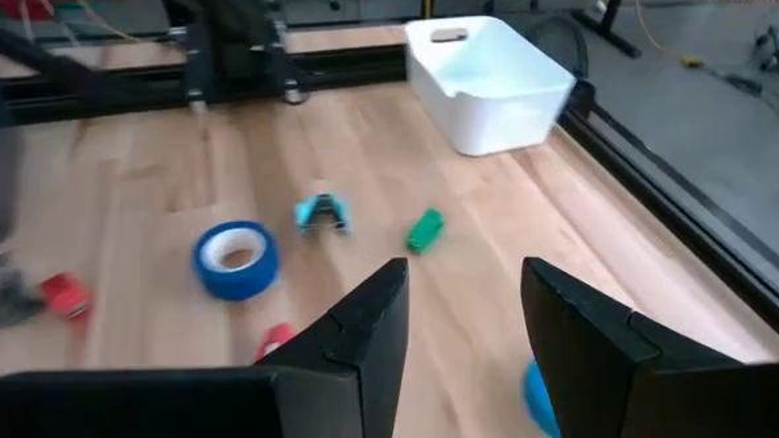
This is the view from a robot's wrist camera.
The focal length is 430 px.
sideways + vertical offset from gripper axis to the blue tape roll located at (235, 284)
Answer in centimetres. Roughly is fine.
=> left: 15 centimetres; down: 11 centimetres
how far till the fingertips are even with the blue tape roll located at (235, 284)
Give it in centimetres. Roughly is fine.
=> approx. 18 centimetres
